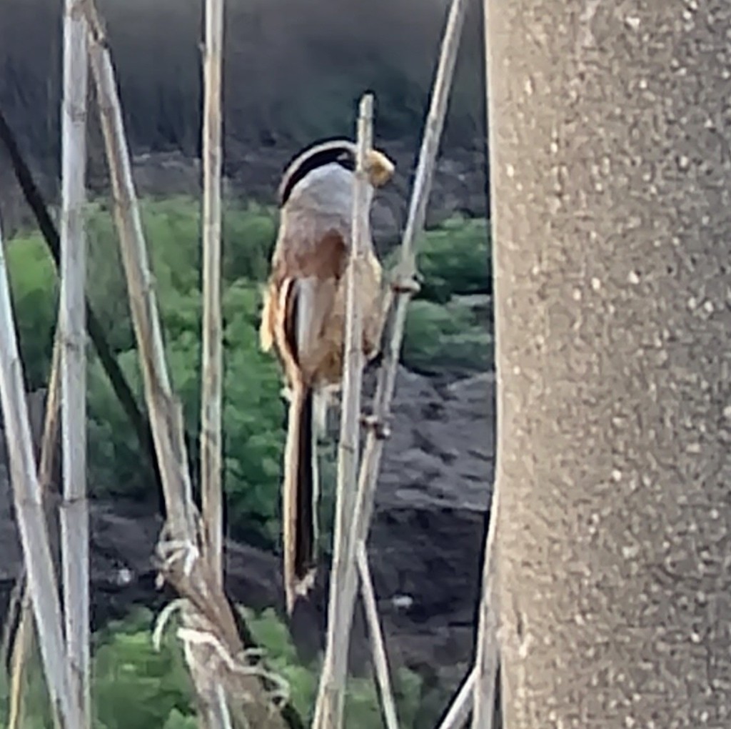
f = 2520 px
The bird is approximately 4 centimetres in width.
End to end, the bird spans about 18 centimetres.
